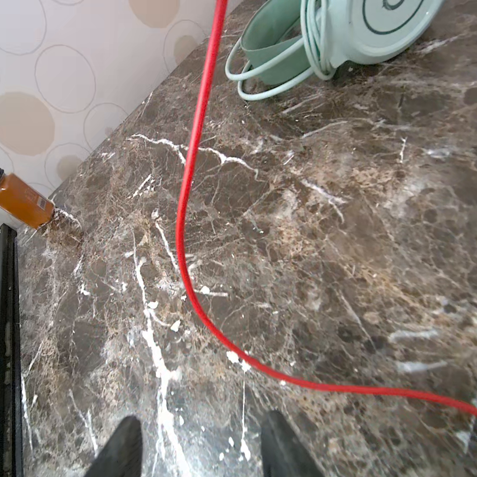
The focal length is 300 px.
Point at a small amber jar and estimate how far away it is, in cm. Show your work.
Location: (11, 192)
Opposite edges: (5, 210), (26, 183)
Apparent size = √((26 - 5)² + (210 - 183)²) = 34 px
Physical size ≈ 5.2 cm
Depth = focal length · physical size / apparent size = 300 · 5.2 / 34 = 45.9 cm
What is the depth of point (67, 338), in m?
0.331
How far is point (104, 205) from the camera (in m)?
0.438
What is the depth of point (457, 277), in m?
0.173
